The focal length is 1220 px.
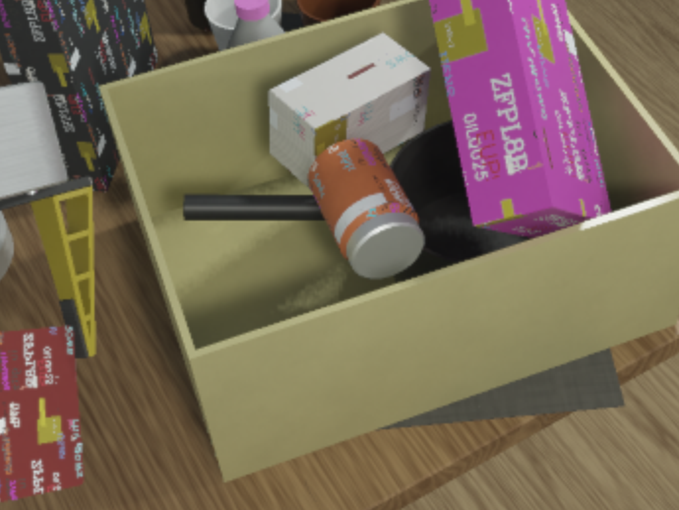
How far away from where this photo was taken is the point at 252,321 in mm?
1063

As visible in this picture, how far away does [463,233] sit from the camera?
43.49 inches

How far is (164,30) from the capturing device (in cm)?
133.0

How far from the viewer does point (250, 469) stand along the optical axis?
0.969 metres

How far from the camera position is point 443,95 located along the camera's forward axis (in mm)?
1165

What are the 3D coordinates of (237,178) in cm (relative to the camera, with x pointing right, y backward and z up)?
(-9.7, -115.2, 7.3)

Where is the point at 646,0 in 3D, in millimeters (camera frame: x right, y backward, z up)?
(674, -2649, 557)

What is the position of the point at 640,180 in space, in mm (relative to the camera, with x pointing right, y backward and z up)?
(247, -996, 61)

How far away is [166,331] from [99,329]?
60 millimetres

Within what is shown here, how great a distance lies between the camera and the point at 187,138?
3.588 ft

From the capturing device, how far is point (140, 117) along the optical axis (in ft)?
3.465

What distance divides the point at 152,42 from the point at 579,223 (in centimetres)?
55.5

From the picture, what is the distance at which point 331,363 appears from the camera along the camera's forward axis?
0.900m

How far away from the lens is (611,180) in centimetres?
105.4
